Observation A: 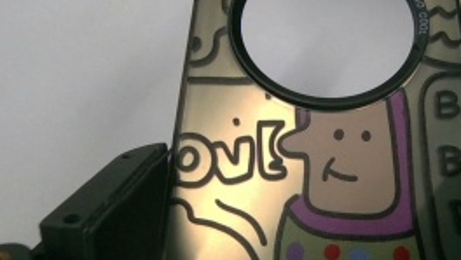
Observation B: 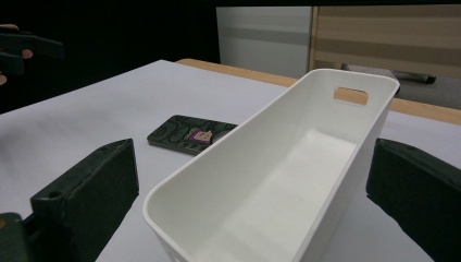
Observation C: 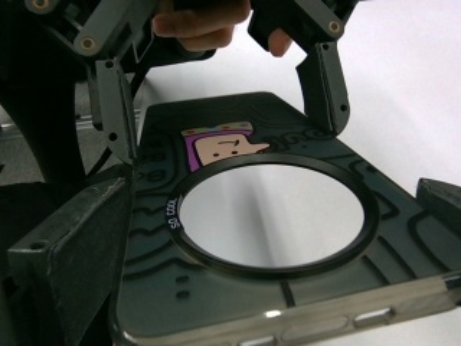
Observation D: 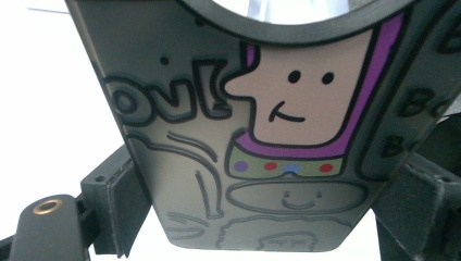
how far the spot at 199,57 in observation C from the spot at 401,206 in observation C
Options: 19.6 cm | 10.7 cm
19.6 cm
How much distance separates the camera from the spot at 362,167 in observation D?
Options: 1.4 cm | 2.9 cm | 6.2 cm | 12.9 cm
6.2 cm
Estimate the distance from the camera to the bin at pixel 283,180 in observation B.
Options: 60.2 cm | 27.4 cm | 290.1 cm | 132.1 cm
27.4 cm
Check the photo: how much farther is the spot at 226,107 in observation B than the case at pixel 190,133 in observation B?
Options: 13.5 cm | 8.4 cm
8.4 cm
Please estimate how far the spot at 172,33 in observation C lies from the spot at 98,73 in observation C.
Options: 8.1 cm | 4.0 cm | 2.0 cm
8.1 cm
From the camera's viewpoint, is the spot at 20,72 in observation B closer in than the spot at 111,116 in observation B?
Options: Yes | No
Yes
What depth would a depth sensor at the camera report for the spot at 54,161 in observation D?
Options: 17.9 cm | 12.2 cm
17.9 cm
